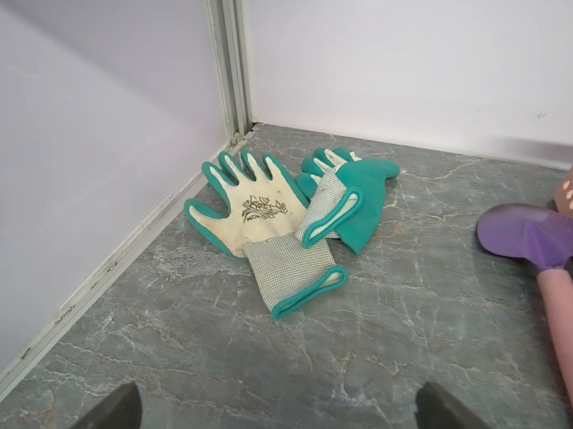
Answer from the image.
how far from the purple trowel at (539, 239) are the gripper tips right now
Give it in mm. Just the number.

249

